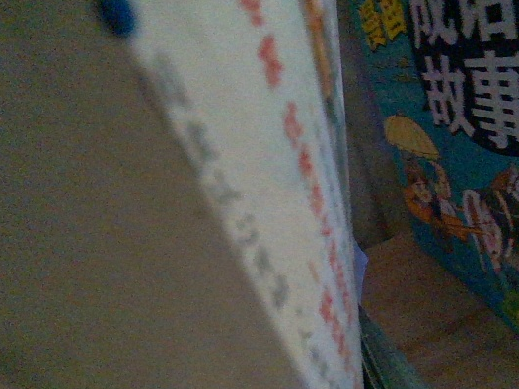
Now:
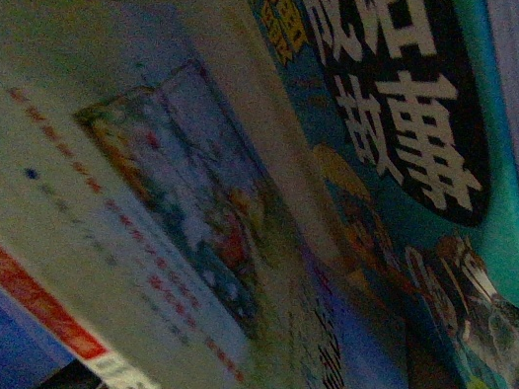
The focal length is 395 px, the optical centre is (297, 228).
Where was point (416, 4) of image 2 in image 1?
[508, 7]
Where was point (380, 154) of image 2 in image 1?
[456, 115]
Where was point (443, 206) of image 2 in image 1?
[504, 145]
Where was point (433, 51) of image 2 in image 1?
[515, 37]
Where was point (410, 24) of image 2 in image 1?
[501, 19]
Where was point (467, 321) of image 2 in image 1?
[510, 239]
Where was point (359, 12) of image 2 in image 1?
[461, 10]
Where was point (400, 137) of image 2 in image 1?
[477, 99]
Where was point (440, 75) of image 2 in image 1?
[517, 52]
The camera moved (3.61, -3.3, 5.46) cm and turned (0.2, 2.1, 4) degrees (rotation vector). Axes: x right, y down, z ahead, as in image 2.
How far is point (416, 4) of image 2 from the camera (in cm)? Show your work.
In image 1: (508, 7)
Lens distortion: small
Without the rotation = (508, 7) rotated by (-0.2, -2.1, -4) degrees = (474, -1)
Disparity in x = 474 - 416 = 58 px
Pixels from centre = 474 - 297 = 177 px
Depth = (focal length * move right - pixels from centre * move ahead) / disparity = (395 * 3.61 - 177 * 5.46) / 58 = (1425.95 - 966.42) / 58 = 459.53 / 58 = 7.9 cm
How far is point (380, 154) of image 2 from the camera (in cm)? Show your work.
In image 1: (456, 115)
Lens distortion: small
Without the rotation = (456, 115) rotated by (-0.2, -2.1, -4) degrees = (431, 108)
Disparity in x = 431 - 380 = 51 px
Pixels from centre = 431 - 297 = 134 px
Depth = (focal length * move right - pixels from centre * move ahead) / disparity = (395 * 3.61 - 134 * 5.46) / 51 = (1425.95 - 731.64) / 51 = 694.31 / 51 = 13.6 cm
